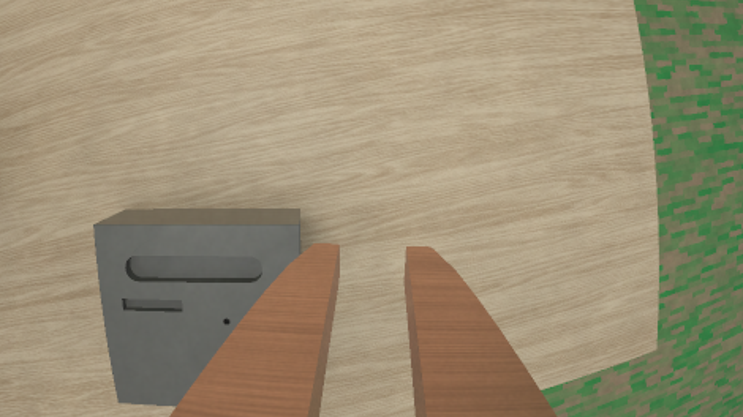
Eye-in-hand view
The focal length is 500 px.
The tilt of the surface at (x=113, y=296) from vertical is 90 deg.
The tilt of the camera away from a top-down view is 12 deg.
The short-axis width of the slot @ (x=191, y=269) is 0.7 in.
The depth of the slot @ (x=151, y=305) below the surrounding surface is 0.3 in.
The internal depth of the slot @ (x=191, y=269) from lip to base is 0.4 in.
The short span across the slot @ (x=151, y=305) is 0.3 in.
